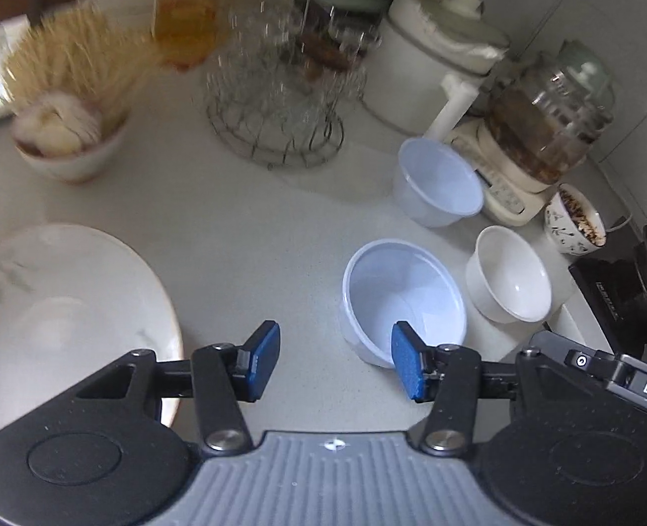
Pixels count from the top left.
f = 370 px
What distance is there between the surface at (x=458, y=114) and the surface at (x=267, y=258) (cm)? Answer in JSON.
Answer:
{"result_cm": 28.7}
Is there a plate in this image? Answer in JSON.
Answer:
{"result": true}
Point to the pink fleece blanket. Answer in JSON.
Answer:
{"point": null}
